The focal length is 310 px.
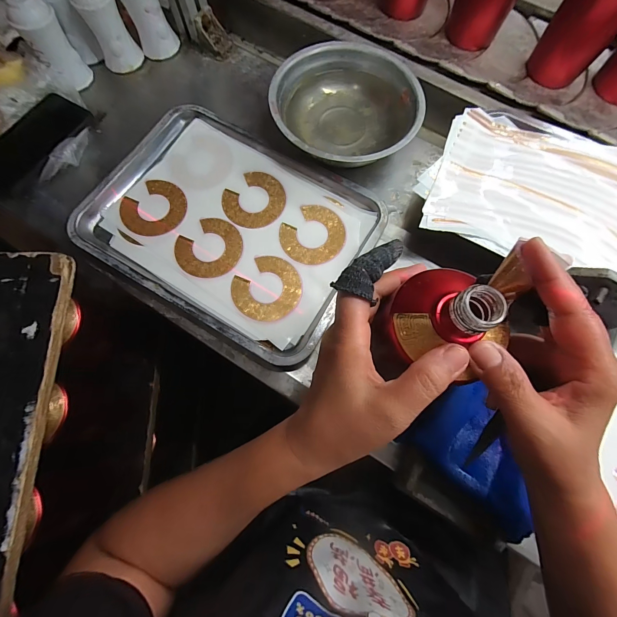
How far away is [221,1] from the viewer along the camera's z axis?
51.4 cm

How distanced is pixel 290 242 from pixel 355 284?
8.72 inches

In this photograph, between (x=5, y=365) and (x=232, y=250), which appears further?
(x=232, y=250)

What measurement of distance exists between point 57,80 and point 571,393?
2.269 ft

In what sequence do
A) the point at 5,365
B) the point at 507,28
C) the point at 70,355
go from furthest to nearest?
the point at 507,28, the point at 70,355, the point at 5,365

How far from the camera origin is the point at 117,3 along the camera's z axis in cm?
44.3

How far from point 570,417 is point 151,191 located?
0.48m

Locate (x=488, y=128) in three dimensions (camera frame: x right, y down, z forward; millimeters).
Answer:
(230, -230, 394)

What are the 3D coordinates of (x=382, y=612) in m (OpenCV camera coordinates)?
(0.051, 0.209, 0.212)

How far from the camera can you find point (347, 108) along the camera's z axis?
1.511 ft

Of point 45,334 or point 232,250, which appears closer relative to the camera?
point 45,334

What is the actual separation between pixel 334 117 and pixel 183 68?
0.26m

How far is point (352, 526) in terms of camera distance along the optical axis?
30.3 centimetres

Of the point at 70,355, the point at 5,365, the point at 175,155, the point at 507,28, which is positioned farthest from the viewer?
the point at 507,28

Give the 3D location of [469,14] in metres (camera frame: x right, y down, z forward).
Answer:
(0.233, -0.425, 0.447)

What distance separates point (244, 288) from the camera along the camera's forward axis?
378mm

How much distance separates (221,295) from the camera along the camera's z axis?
370 millimetres

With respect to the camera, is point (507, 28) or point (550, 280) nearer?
point (550, 280)

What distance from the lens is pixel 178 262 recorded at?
0.38 m

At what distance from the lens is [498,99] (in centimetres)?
43.5

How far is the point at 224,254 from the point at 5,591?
353mm

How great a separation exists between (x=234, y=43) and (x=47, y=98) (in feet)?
0.97

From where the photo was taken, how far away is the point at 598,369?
16.8 cm
